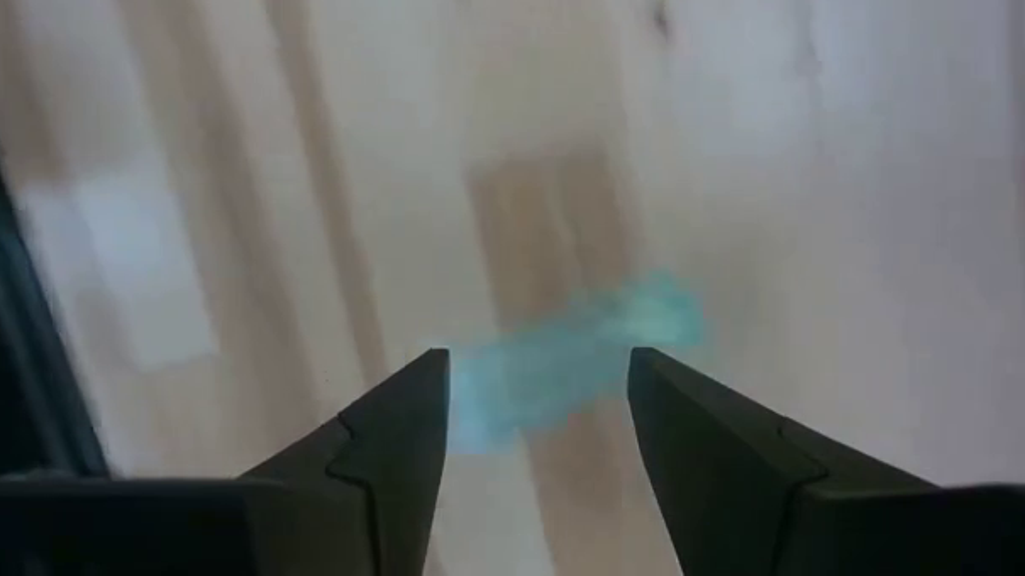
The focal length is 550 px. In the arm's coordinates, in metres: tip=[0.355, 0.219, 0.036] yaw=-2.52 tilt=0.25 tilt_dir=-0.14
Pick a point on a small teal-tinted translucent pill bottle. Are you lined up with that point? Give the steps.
Small teal-tinted translucent pill bottle: pixel (568, 360)
Spot straight below the gripper: (556, 311)
Offset right in the image ≈ 0.005 m
Offset up in the image ≈ -0.014 m
Image right, in the arm's axes = (cos(yaw), sin(yaw)) = (cos(-2.52), sin(-2.52)) = (-0.813, -0.582)
Image up, in the arm's axes = (-sin(yaw), cos(yaw)) = (0.582, -0.813)
Move = offset right × image right + offset up × image up = 0.005 × (-0.813, -0.582) + (-0.014) × (0.582, -0.813) = (-0.012, 0.008) m
New position = tip + move = (0.355, 0.219) + (-0.012, 0.008) = (0.343, 0.227) m
Length of the move = √((-0.012)² + 0.008²) = 0.014 m
Lined up (within 0.02 m)? 0.014 < 0.02, so yes
